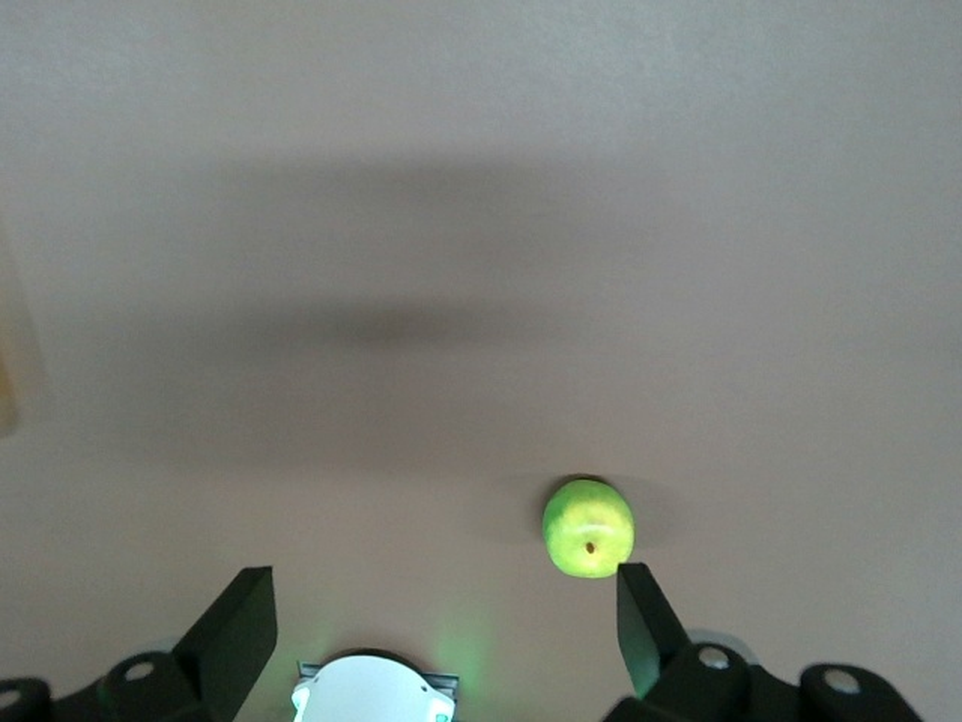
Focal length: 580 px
* **true width of the apple seen at (589, 522):** 76 millimeters.
* **the apple seen at (589, 522) distance from viewpoint:** 483 millimeters.
